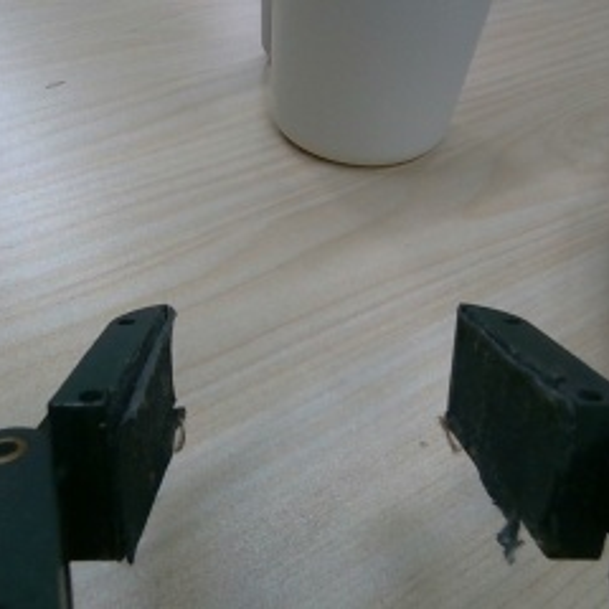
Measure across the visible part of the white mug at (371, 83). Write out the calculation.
Physical size ≈ 6.7 cm
Endpoints: (270, 83), (463, 83)
Apparent size = 463 - 270 = 193 px
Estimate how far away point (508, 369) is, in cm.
8.0
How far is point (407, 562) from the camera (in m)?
0.103
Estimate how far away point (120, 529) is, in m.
0.070
